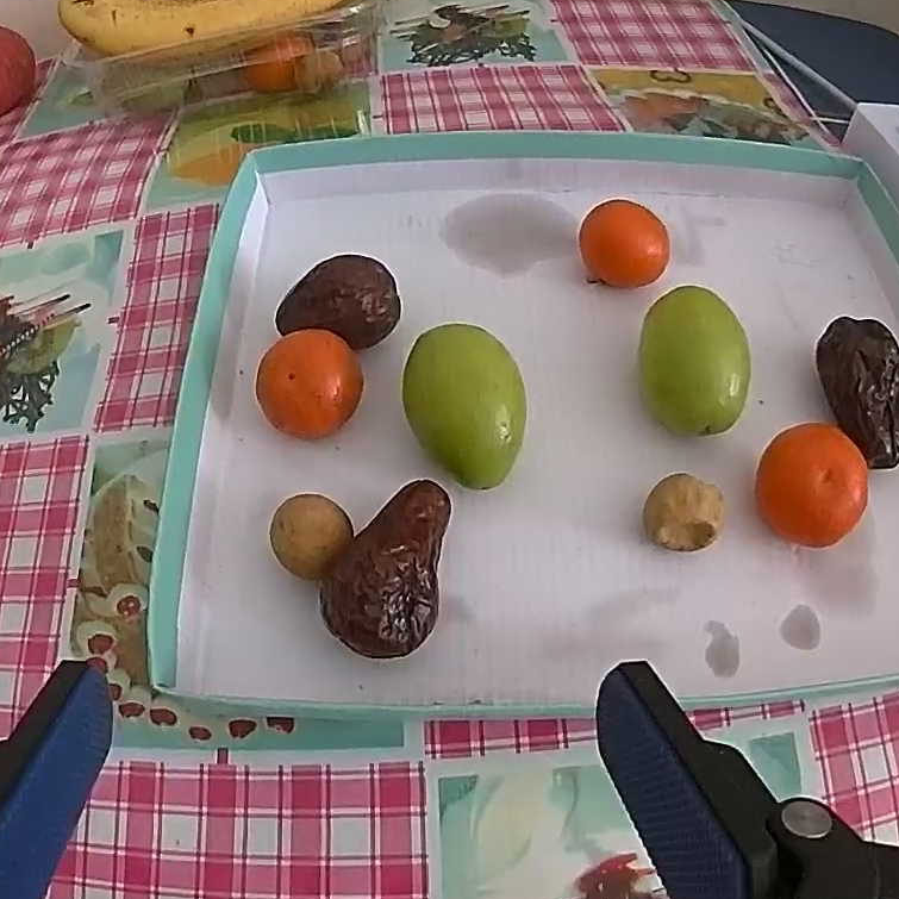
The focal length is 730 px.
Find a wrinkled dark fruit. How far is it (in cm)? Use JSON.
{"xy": [382, 585], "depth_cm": 19.6}
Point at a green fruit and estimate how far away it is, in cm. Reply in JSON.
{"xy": [461, 386], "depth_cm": 21.9}
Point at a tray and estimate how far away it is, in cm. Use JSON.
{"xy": [554, 591], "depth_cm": 21.6}
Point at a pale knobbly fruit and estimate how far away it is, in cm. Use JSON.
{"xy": [680, 510], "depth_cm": 20.2}
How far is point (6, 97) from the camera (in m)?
0.422
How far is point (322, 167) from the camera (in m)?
0.298
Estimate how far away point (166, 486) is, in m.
0.220
